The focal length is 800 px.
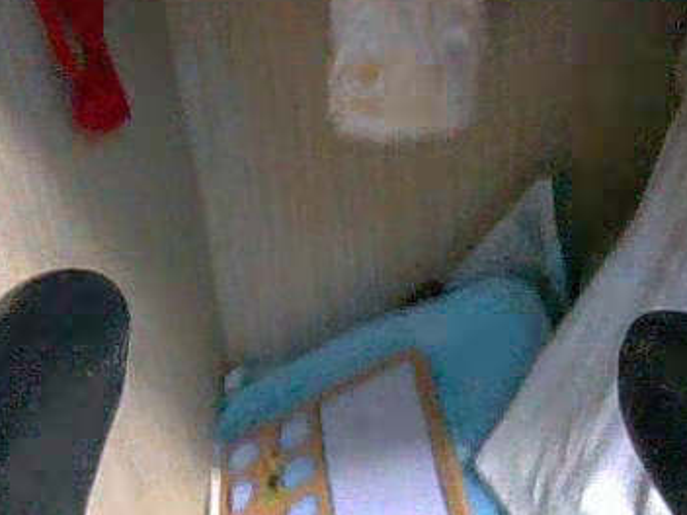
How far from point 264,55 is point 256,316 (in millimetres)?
227

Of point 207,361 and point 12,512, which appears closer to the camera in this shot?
point 12,512

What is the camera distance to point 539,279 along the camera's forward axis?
1.978 feet

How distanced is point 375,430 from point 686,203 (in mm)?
268

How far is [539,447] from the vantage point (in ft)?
1.69

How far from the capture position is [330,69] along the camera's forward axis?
1.336ft

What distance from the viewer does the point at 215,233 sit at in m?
0.67

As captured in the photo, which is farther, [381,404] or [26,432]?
[381,404]

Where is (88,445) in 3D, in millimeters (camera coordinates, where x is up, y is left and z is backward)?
(-21, 28, -86)

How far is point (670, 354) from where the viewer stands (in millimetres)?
94

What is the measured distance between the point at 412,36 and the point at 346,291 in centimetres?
32.6

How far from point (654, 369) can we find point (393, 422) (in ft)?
1.66

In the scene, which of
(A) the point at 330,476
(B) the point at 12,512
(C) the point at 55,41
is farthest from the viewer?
(A) the point at 330,476

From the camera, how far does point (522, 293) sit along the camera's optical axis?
576 millimetres

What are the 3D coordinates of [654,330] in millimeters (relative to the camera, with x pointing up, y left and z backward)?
(-9, -38, -98)

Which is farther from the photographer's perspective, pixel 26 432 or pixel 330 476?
pixel 330 476

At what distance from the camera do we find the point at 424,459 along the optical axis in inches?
21.97

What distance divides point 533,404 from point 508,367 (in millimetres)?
46

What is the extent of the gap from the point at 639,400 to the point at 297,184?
0.56m

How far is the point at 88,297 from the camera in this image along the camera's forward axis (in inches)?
3.53

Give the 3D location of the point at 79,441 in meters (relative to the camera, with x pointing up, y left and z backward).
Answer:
(-0.019, 0.028, -0.083)

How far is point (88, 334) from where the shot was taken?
85 mm

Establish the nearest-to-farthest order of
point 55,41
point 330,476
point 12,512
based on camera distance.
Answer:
1. point 12,512
2. point 55,41
3. point 330,476
